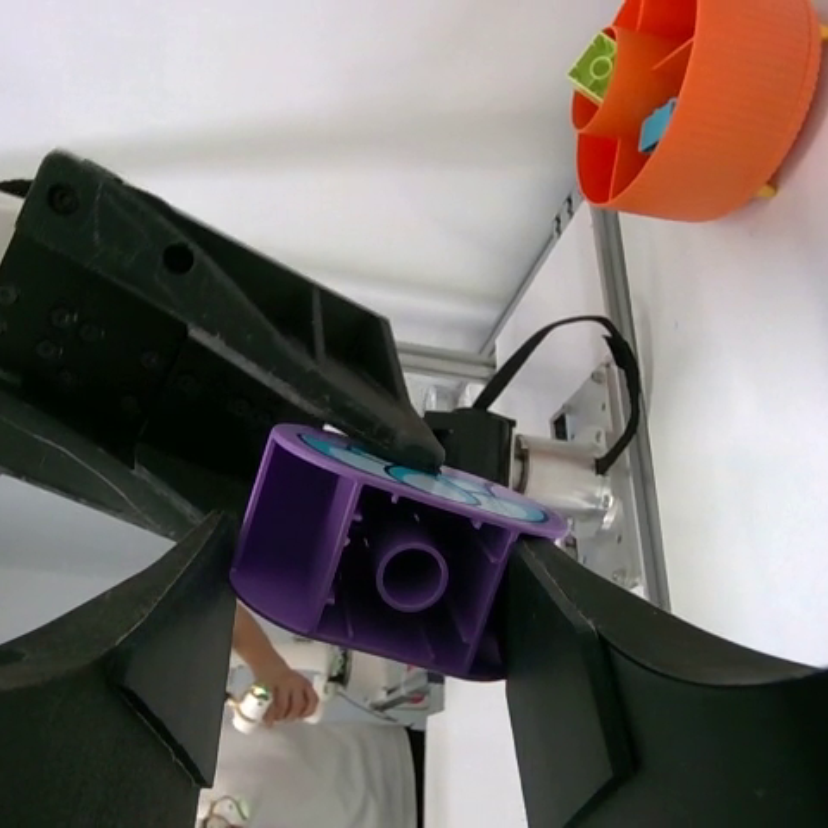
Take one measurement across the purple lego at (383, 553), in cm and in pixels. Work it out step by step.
Actual size ≈ 4.9 cm
Opposite edges: (248, 513), (497, 588)
Size in pixels = √((497 - 248)² + (588 - 513)²) = 260 px
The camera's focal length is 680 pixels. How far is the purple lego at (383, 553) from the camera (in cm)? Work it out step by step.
Distance = focal length × actual size / size in pixels = 680 × 4.9 / 260 = 12.8 cm
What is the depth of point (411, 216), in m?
0.804
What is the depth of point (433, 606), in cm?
13.2
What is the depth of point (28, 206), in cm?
16.6
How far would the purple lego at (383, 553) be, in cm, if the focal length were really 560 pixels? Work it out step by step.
Distance = focal length × actual size / size in pixels = 560 × 4.9 / 260 = 10.6 cm
